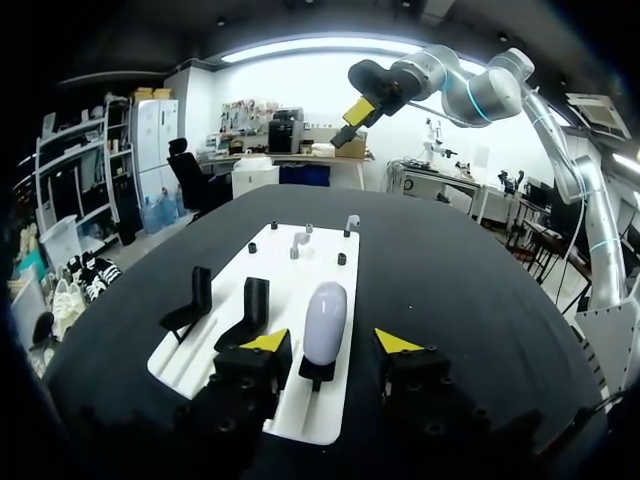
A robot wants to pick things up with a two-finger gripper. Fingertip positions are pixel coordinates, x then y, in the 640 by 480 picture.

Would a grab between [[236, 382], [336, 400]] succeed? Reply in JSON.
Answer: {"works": false, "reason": "misses"}

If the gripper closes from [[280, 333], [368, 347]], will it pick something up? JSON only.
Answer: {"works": true}

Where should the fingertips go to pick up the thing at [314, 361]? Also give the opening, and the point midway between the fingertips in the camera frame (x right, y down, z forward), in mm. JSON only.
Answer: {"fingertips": [[290, 331], [359, 343]], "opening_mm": 46, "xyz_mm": [-7, 56, 129]}

